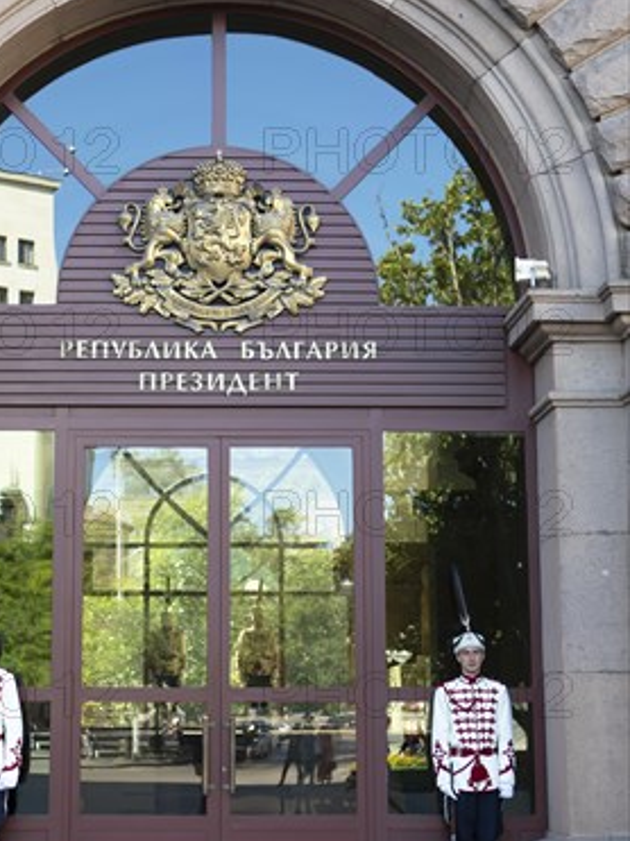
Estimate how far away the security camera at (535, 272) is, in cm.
1027.3
